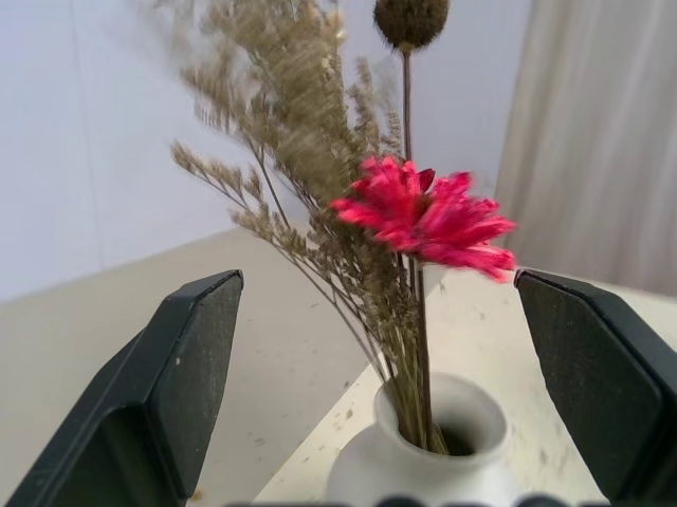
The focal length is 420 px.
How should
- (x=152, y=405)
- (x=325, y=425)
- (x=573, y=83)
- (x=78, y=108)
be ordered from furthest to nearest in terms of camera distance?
1. (x=573, y=83)
2. (x=78, y=108)
3. (x=325, y=425)
4. (x=152, y=405)

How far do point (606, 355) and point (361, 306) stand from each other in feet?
0.29

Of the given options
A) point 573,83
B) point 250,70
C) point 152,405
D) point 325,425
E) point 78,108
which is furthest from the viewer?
point 573,83

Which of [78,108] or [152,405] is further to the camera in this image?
[78,108]

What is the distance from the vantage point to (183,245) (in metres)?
0.67

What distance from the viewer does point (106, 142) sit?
0.53 metres

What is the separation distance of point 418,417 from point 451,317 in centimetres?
38.0

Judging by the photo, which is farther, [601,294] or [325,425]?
[325,425]

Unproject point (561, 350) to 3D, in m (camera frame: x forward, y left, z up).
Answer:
(0.085, -0.045, -0.019)

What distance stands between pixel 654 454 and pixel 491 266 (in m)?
0.06

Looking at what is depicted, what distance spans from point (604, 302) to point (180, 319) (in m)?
0.08

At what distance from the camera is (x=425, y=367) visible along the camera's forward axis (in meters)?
0.15

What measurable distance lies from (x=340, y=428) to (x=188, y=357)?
0.929 feet

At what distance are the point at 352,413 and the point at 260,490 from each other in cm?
10.0

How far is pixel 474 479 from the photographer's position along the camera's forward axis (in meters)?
0.14

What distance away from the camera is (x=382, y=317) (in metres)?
0.14

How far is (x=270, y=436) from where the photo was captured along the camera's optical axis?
312mm

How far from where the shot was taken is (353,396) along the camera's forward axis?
0.36 m

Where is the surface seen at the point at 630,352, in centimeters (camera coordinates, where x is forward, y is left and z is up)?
(6.6, -4.6, -1.5)

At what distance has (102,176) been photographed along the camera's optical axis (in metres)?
0.53

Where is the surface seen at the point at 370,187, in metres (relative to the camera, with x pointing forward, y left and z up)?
(0.125, -0.010, 0.020)

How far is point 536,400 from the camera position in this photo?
36.9 cm
